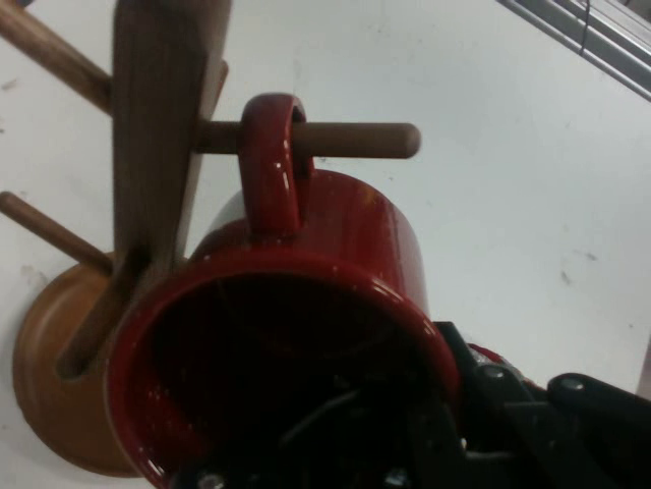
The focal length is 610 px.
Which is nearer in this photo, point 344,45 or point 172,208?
point 172,208

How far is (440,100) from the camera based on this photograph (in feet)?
1.916

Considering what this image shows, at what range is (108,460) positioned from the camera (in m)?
0.369

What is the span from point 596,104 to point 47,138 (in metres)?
0.525

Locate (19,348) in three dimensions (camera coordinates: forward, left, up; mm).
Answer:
(377, 186, -64)

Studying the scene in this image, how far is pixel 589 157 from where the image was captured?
23.97 inches

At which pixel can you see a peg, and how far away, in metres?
(357, 141), 0.159 metres

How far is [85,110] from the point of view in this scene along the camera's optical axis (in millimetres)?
471

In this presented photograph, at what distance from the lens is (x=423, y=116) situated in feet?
1.869

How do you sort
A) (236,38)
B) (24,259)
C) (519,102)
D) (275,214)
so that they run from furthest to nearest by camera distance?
(519,102), (236,38), (24,259), (275,214)

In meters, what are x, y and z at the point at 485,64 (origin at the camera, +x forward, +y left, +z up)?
(0.621, -0.160, 0.180)

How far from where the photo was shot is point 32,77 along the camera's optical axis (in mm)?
468

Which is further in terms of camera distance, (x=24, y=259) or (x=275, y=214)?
(x=24, y=259)

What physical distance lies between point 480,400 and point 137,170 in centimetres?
11.6

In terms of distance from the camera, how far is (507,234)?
0.540 metres

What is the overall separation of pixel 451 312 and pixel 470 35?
12.07 inches

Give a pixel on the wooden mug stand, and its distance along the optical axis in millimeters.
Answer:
(152,121), 162 millimeters

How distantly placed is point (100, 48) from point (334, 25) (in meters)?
0.212

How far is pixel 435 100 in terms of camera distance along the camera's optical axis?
0.582 metres
